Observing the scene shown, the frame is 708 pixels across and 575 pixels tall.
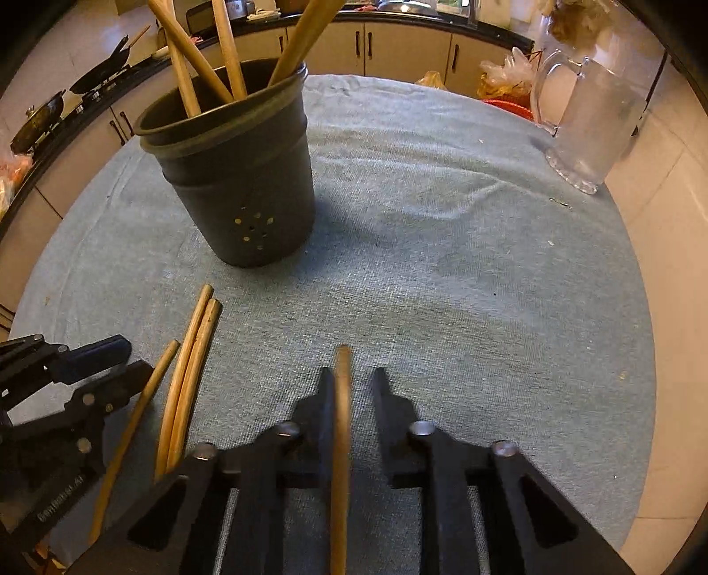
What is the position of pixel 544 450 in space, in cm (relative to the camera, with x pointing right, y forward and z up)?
(10.8, 10.4, -8.0)

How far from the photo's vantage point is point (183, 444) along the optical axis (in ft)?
0.363

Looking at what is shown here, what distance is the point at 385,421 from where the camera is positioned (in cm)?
8.1

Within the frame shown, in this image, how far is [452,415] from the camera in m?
0.118

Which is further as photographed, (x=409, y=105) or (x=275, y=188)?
(x=409, y=105)

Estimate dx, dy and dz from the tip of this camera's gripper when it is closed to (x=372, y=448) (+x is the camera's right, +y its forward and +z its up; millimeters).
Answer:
(10, -16, -29)

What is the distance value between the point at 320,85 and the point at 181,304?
33.1cm

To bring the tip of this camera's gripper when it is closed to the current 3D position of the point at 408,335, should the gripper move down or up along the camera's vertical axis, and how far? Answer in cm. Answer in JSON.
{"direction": "up", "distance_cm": 2.1}

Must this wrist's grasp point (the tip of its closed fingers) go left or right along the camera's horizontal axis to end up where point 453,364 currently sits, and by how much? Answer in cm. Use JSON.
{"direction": "right", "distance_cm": 5.2}

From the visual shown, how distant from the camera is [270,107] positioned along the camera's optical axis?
0.249 ft

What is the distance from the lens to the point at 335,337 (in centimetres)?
13.6

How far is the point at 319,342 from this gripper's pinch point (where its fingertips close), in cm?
2.4

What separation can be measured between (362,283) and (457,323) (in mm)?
56

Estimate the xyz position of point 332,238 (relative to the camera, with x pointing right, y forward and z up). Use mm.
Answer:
(-9, 161, 41)

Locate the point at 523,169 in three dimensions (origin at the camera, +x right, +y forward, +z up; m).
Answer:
(0.169, 0.198, 0.131)

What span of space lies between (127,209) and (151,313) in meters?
0.142

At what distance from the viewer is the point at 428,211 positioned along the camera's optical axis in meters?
0.170

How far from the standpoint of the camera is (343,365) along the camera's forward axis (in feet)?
0.406

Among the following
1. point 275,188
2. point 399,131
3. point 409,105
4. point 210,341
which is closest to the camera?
point 275,188

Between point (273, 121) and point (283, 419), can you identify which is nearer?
point (273, 121)

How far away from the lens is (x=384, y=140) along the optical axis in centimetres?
20.7

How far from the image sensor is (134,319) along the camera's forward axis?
0.463 feet

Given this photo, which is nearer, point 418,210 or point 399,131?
point 418,210

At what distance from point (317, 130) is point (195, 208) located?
165 millimetres

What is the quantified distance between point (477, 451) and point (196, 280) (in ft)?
0.556

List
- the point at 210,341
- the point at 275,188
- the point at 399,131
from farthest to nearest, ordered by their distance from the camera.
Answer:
the point at 399,131
the point at 210,341
the point at 275,188

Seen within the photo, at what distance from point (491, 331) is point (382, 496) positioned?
102 mm
